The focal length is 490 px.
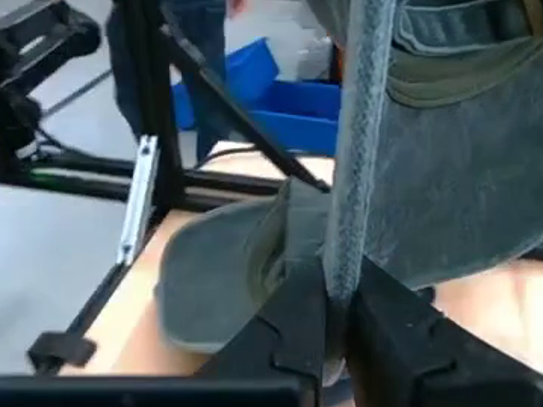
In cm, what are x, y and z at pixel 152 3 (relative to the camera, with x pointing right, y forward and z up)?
(-11.6, 47.1, 19.4)

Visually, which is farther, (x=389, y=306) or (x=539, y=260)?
(x=539, y=260)

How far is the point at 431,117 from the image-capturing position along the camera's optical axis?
147 millimetres

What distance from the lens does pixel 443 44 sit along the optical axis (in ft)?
0.440

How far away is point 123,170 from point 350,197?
63.5cm

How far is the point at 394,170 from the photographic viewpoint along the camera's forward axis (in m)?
0.147

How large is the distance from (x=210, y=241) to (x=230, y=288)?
0.191 feet

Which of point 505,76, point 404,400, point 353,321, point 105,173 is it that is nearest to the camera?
point 404,400

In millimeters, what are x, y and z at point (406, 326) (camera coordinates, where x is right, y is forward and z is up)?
(20, 71, -18)

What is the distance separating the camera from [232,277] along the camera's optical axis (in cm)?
48.0

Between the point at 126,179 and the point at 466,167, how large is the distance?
581mm

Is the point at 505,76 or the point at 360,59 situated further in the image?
the point at 505,76

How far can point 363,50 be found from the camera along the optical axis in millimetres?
76

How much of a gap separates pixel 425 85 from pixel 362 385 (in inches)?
3.62

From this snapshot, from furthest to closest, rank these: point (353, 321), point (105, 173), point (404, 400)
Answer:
point (105, 173) > point (353, 321) > point (404, 400)

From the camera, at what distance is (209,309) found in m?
0.446

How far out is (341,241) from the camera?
87mm

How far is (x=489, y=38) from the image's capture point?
0.136 m

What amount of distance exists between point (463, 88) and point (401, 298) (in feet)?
0.292

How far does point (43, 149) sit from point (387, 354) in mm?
743

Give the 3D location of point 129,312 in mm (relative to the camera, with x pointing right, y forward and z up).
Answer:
(-145, 506, -111)

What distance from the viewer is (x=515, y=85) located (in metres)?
0.146
